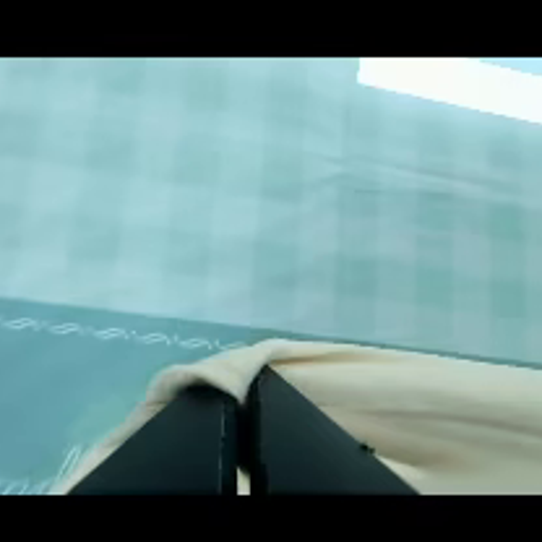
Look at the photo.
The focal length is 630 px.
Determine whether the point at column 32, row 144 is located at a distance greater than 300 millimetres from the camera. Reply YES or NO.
YES
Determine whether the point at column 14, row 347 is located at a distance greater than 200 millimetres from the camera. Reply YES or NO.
YES
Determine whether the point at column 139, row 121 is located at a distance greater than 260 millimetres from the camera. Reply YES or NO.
YES
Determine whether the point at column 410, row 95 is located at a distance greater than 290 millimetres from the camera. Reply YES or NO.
YES
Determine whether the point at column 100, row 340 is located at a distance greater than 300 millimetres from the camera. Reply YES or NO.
YES
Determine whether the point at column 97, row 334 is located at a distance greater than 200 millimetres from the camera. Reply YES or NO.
YES
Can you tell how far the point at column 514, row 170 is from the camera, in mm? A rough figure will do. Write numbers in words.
six hundred sixty-three millimetres
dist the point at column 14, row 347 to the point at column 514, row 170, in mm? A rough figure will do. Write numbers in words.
five hundred sixteen millimetres
